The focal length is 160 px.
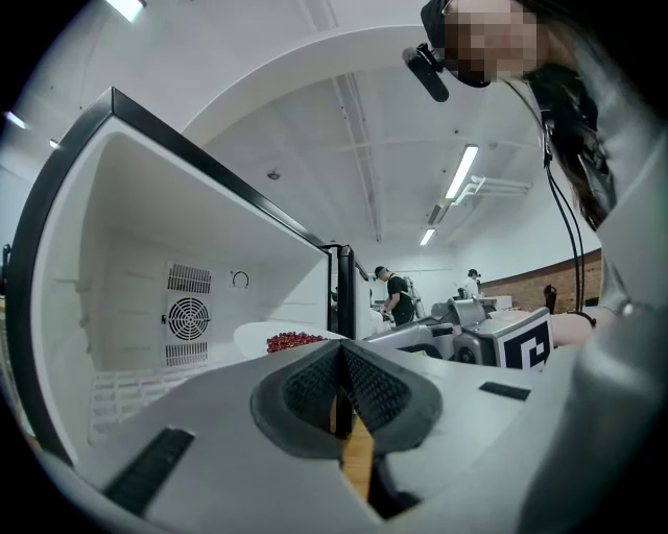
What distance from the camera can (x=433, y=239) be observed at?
4.426 meters

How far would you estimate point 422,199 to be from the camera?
3.097 meters

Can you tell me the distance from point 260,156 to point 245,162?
0.313 meters

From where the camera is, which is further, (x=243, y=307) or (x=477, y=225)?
(x=477, y=225)

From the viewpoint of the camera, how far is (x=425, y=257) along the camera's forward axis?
14.916 ft

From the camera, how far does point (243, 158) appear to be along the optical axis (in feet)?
6.987

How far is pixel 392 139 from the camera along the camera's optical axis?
177.9 centimetres

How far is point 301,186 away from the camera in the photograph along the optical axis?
2.881 metres

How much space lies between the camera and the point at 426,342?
0.140 metres

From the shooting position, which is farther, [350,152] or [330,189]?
[330,189]

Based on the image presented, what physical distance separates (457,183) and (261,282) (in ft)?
9.547

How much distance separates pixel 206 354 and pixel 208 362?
2.0 cm

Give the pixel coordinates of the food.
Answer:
(294,341)

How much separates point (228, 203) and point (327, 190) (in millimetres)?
3228

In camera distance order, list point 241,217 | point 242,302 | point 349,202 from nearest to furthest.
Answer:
point 241,217
point 242,302
point 349,202

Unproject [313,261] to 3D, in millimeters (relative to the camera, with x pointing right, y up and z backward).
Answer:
(-46, 10, -338)

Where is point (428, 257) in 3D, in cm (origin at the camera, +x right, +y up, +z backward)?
(293.3, 28.2, -452.1)

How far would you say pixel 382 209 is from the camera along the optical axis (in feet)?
11.661

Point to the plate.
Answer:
(257, 337)
